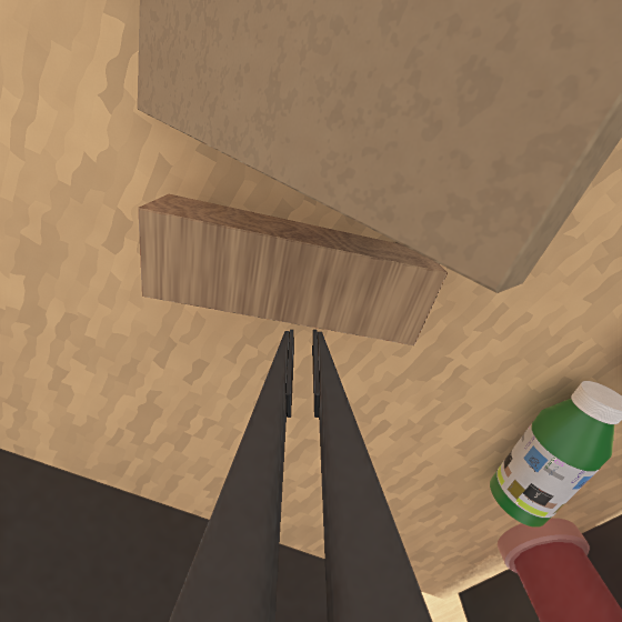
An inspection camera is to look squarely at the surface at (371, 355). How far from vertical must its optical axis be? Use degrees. 0 deg.
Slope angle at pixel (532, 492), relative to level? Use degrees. 44 deg.
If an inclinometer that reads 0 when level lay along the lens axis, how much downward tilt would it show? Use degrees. 61 deg.
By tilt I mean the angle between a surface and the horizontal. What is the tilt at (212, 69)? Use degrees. 47 deg.
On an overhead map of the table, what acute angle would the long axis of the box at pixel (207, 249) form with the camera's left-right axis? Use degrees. 12 deg.
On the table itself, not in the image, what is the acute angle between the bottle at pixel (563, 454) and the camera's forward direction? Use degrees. 11 deg.
